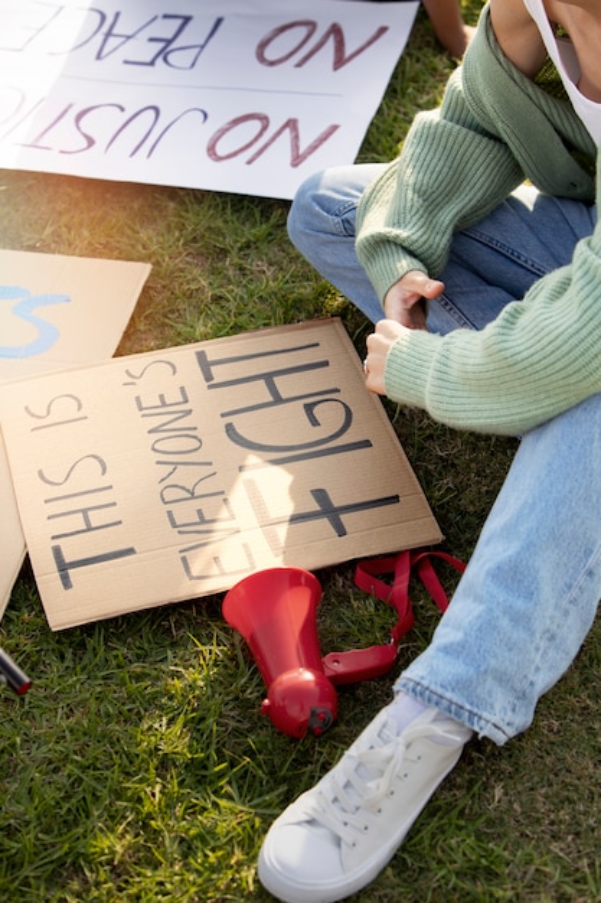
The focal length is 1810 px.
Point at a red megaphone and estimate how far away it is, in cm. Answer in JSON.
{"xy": [286, 646], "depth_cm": 209.8}
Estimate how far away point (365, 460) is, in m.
2.347
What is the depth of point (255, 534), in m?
2.269
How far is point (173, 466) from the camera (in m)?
2.345
